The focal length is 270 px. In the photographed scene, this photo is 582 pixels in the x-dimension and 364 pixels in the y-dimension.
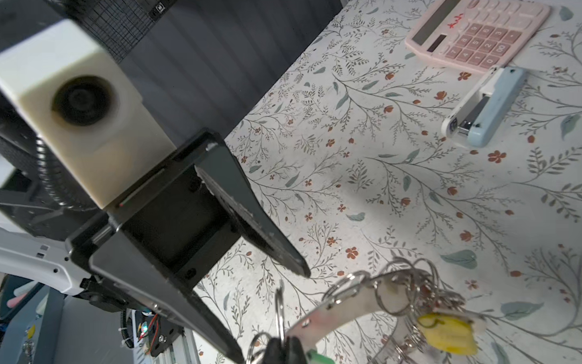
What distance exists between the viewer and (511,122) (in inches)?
13.28

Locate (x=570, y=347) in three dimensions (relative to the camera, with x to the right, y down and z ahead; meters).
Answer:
(0.227, 0.126, 0.218)

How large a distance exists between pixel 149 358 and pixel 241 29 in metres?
0.674

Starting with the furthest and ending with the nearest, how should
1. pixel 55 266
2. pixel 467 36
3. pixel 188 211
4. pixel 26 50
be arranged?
pixel 467 36, pixel 55 266, pixel 188 211, pixel 26 50

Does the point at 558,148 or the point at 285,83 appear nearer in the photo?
the point at 558,148

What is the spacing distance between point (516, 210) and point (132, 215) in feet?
1.154

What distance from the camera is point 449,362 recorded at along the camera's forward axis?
250mm

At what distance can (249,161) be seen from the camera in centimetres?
58.5

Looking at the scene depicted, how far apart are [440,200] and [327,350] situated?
217mm

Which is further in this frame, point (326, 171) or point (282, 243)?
point (326, 171)

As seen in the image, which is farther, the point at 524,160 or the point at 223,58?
the point at 223,58

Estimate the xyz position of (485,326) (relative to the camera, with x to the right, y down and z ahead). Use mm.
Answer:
(181, 127, 250)

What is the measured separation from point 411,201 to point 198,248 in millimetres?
281

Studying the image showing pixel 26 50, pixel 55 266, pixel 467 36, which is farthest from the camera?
pixel 467 36

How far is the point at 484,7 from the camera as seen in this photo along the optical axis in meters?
0.423

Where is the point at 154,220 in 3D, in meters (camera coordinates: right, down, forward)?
(-0.075, 0.020, 0.146)

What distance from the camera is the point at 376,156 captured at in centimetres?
41.6

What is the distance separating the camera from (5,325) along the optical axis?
0.725m

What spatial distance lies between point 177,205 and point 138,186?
2.3 cm

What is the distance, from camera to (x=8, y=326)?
0.700 m

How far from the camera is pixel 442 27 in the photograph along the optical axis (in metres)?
0.440

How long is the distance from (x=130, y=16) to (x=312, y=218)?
454 mm

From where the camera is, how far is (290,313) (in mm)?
356
